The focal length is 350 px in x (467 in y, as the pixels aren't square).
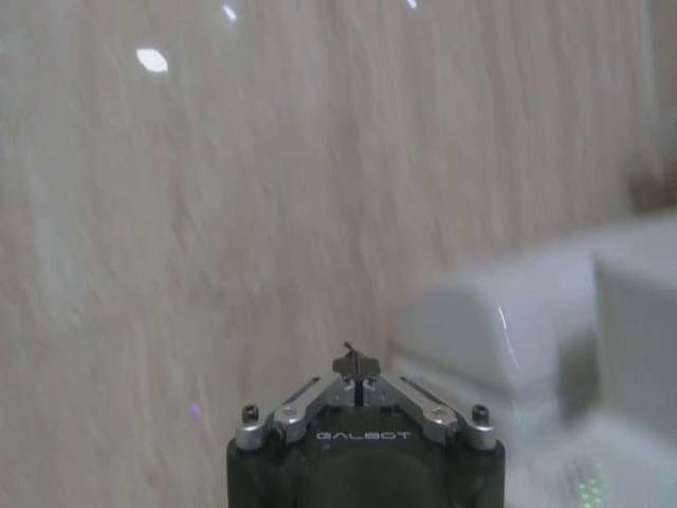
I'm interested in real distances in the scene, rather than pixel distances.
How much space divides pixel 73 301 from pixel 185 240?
0.419ft

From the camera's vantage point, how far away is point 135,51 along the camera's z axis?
358 millimetres

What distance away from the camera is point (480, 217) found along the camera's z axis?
0.558m

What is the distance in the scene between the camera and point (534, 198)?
57.8 cm

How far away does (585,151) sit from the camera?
1.971ft

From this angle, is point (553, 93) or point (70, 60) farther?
point (553, 93)

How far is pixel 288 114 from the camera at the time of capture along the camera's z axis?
427 mm

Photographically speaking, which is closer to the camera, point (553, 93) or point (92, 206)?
point (92, 206)

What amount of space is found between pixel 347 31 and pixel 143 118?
0.849 ft

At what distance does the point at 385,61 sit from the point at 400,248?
20.7cm

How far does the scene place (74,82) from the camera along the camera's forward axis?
1.130ft

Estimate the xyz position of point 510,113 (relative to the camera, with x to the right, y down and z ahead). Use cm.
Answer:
(27.2, -17.3, 54.2)

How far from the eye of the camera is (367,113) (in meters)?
0.472

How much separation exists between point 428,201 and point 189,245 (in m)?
0.355

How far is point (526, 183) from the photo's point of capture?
576mm

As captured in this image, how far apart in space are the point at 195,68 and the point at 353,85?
19.6cm

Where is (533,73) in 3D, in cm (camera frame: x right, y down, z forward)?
(30.9, -22.2, 54.1)

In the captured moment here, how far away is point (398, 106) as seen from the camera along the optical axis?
48.7 cm

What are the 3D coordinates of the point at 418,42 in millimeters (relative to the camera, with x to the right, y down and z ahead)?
(109, -225, 474)

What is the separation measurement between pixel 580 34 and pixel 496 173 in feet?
0.731

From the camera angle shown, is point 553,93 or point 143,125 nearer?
point 143,125
